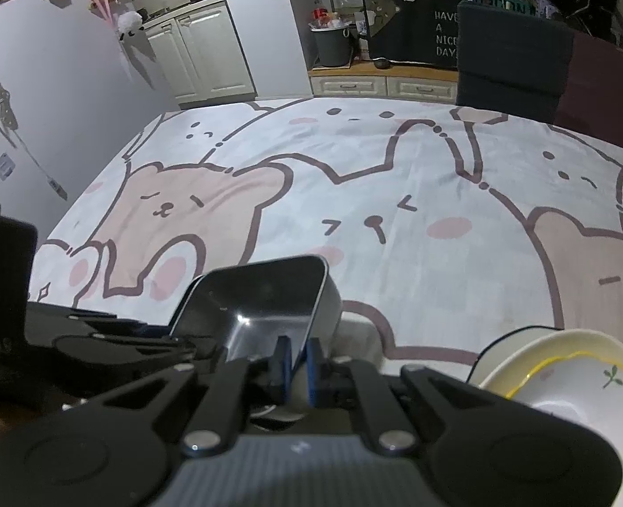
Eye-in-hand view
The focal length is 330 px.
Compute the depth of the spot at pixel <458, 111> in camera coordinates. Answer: approximately 0.454 m
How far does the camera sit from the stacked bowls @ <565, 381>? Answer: approximately 0.164 m
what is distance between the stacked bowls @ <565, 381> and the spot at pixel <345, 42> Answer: approximately 2.135 m
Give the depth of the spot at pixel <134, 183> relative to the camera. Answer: approximately 0.501 m
